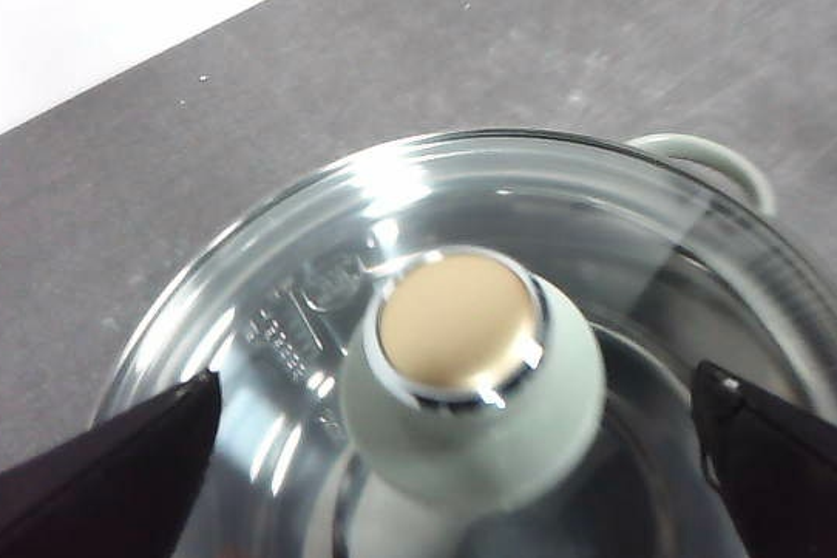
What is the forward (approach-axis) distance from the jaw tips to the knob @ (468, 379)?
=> 1.1 in
